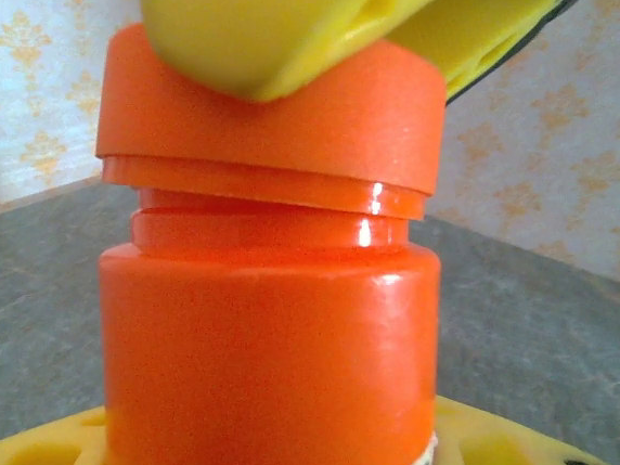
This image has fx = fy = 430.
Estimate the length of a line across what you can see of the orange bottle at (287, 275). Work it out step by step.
True size ≈ 4.7 cm
Edges: (100, 269), (438, 280)
Size in the image = sqrt((438 - 100)^2 + (280 - 269)^2) = 338 px
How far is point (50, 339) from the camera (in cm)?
31.1
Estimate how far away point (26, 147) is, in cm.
49.6
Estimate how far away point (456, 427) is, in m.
0.07
